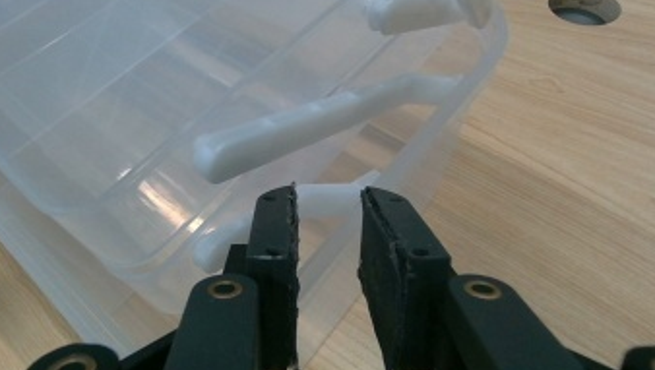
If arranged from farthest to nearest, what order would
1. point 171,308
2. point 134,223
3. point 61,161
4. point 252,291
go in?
point 61,161, point 134,223, point 171,308, point 252,291

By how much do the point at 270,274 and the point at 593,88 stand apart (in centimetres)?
29.5

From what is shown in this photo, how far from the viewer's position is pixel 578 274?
21.7 cm

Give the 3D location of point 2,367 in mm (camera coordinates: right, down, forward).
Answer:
(-160, 90, 191)

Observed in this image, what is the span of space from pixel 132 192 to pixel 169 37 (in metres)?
0.144

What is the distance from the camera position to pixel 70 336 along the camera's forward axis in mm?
201

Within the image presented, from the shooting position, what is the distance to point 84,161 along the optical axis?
26.4 centimetres

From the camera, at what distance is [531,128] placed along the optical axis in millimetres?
272

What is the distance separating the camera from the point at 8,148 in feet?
0.890

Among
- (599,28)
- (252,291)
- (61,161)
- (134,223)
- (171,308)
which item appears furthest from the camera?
(599,28)

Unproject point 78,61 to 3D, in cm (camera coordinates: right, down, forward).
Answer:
(-19.4, -9.7, 31.4)

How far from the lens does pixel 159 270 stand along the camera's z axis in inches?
8.58

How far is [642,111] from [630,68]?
40 mm

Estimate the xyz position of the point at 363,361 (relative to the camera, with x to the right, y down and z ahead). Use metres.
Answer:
(0.016, 0.081, 0.193)

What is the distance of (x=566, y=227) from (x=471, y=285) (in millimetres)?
187

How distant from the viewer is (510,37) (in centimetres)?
32.4

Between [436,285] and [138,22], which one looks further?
[138,22]

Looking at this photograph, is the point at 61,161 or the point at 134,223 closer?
the point at 134,223

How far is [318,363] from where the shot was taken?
0.193 meters

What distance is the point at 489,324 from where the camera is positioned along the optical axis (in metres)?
0.064

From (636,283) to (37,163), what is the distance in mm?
350

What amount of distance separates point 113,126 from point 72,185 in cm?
4.9
